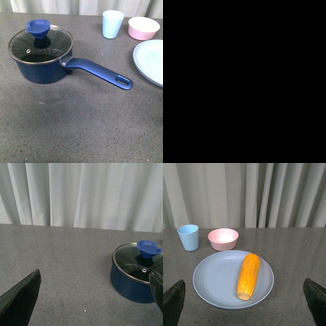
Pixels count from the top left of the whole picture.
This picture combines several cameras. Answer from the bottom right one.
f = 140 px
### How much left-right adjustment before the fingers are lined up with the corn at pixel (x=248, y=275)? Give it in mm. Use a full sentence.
The horizontal offset in the image from the tool tip to the corn at pixel (x=248, y=275) is 33 millimeters to the right.

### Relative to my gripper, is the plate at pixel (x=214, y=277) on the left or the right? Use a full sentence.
Measured against the claw, the plate at pixel (x=214, y=277) lies left.

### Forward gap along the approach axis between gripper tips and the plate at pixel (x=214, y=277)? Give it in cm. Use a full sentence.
For the fingertips to be even with the plate at pixel (x=214, y=277), the arm must advance 25.1 centimeters.

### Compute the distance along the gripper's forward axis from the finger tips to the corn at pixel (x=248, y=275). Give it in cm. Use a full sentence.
To be level with the corn at pixel (x=248, y=275), the gripper must still advance 21.2 centimeters.

